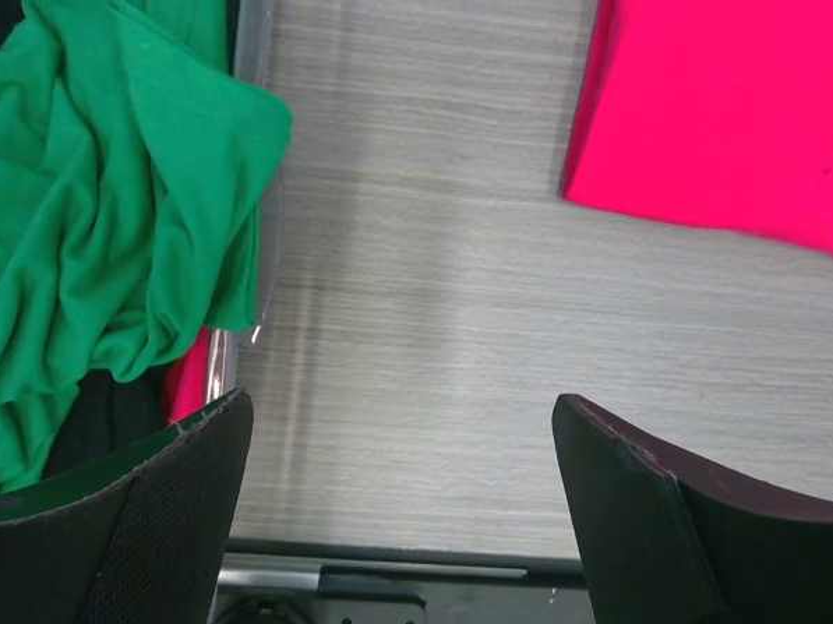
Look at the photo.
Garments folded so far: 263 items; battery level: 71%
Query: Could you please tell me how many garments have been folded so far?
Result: 263 items.
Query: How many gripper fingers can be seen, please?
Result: Two.
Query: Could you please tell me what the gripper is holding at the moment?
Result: Nothing.
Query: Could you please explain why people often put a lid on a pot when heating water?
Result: A lid keeps the heat and steam in, so the water boils sooner.
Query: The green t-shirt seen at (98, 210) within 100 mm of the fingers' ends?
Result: No
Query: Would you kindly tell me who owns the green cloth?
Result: I can't tell from the photo.
